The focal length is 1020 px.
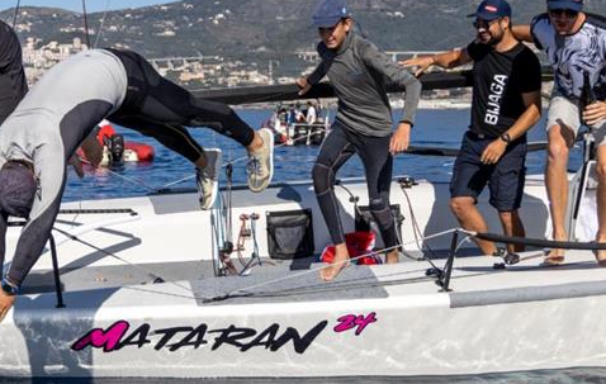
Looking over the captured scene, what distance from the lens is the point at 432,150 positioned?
908 cm

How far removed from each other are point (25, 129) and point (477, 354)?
313cm

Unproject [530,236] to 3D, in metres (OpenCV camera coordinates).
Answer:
(1.97, 0.38, 8.90)

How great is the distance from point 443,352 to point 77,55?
297 centimetres

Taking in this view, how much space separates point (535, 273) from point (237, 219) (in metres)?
2.77

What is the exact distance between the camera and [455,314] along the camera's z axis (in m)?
6.46

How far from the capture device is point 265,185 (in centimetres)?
766

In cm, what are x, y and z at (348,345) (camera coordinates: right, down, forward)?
(28, 97, 648)

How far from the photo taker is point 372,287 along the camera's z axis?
6.65m

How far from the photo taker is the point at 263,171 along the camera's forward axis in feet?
24.7

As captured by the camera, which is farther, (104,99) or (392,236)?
(392,236)

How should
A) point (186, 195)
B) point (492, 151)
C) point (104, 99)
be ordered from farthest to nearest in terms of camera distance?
point (186, 195)
point (492, 151)
point (104, 99)

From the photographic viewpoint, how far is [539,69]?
7352 millimetres

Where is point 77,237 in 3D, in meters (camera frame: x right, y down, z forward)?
(-1.81, 0.37, 8.23)

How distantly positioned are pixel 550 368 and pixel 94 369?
292cm

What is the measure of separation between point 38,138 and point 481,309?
114 inches

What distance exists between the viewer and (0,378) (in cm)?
646

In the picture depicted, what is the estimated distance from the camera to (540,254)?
7178 millimetres

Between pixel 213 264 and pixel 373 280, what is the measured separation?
5.87 feet

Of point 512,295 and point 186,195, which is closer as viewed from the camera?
point 512,295

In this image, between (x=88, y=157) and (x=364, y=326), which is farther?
(x=88, y=157)

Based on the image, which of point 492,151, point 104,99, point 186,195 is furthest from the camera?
point 186,195

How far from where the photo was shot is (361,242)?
27.0 feet
